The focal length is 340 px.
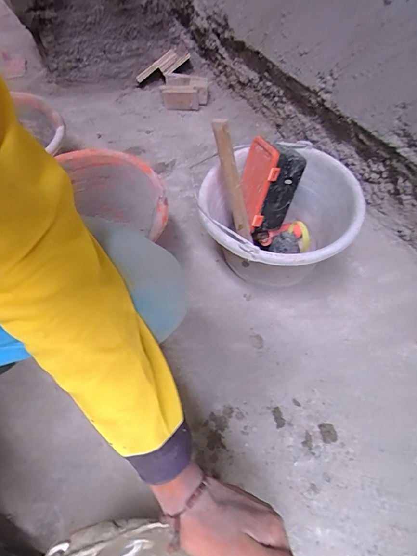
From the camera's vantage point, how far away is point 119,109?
884 mm

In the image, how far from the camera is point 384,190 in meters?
0.66

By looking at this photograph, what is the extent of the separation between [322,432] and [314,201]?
0.38 meters

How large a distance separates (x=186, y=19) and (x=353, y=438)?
1008 mm

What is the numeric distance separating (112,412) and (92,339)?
59 mm

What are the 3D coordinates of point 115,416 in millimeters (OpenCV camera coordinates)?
(-70, 104, 259)

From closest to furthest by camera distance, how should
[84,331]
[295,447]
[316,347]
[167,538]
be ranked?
[84,331] → [167,538] → [295,447] → [316,347]

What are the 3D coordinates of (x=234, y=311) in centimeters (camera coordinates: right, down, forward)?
(4.6, 5.8, 60.0)

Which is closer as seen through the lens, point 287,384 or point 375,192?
point 287,384

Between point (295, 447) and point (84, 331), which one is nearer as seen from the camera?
point (84, 331)

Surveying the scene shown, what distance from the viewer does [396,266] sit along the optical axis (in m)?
0.65

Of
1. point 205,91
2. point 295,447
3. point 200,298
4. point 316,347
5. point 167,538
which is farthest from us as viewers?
point 205,91

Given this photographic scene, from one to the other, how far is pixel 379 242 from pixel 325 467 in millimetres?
434

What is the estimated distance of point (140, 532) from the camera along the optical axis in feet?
0.95

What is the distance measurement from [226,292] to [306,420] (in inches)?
9.54

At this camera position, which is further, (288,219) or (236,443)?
(288,219)

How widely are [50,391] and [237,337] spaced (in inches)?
12.00

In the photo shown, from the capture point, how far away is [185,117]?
2.951ft

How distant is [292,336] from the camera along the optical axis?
1.892 feet

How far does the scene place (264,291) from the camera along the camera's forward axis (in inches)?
24.01

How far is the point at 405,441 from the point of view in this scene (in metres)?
0.49

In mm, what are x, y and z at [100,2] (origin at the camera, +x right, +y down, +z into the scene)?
(-250, -639, 799)

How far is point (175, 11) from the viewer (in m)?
0.89
